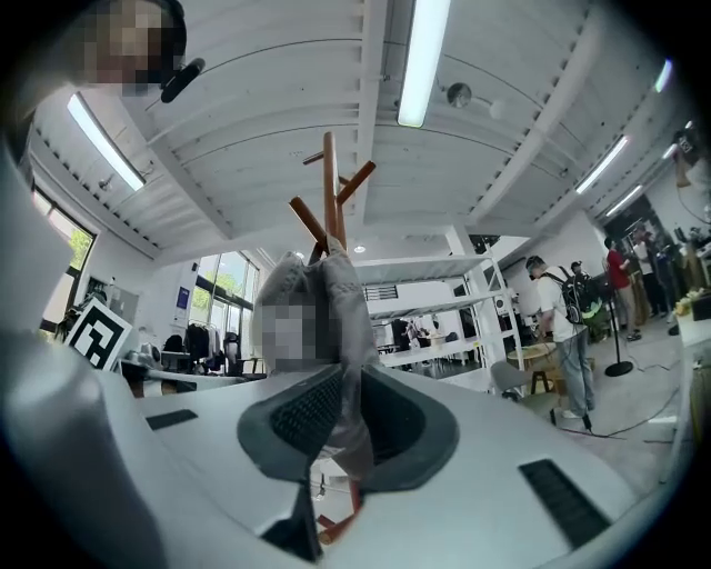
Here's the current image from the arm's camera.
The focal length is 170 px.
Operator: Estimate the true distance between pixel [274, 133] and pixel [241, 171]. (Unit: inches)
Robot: Roughly 23.4 in.
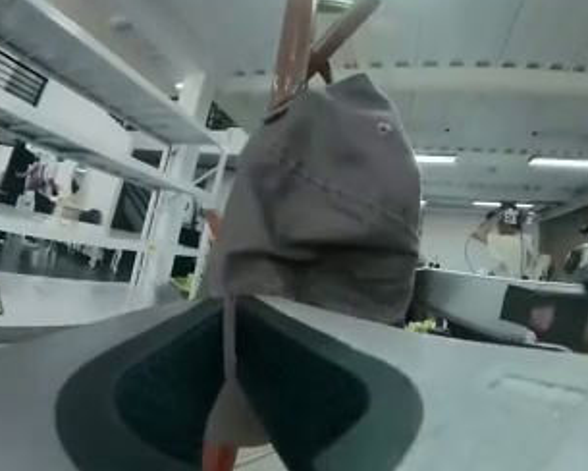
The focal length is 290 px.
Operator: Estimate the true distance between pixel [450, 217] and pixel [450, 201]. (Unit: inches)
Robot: Roughly 11.3 in.
